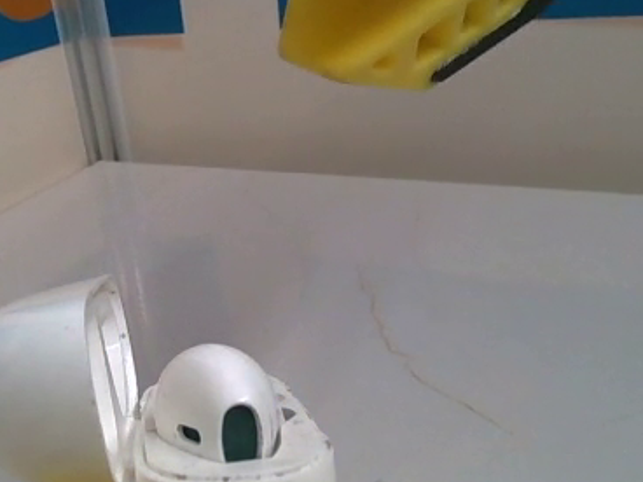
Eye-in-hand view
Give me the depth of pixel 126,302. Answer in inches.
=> Looks like 18 inches.
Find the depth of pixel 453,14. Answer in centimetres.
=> Estimated at 14 centimetres.
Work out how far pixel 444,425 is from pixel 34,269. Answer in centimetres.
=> It's about 34 centimetres.
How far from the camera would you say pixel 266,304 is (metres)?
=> It's 0.45 metres away.
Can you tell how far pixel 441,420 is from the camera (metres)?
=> Roughly 0.34 metres.
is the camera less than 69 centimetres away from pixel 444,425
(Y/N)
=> Y
